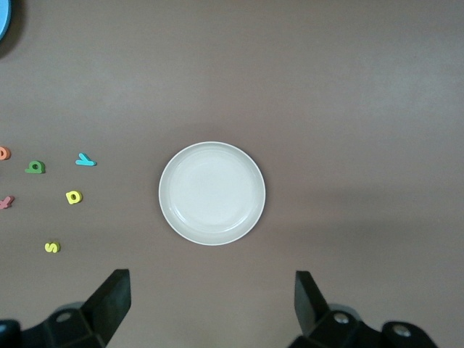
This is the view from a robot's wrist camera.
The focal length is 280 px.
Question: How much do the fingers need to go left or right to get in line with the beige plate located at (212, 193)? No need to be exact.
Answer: 1 in to the left.

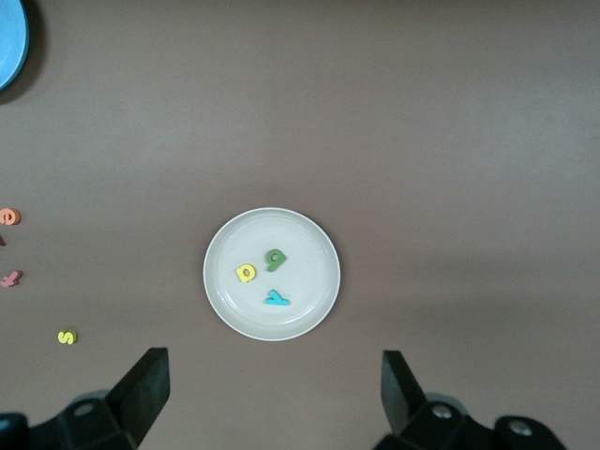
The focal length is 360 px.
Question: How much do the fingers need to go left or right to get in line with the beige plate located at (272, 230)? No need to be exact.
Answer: 1 in to the left.

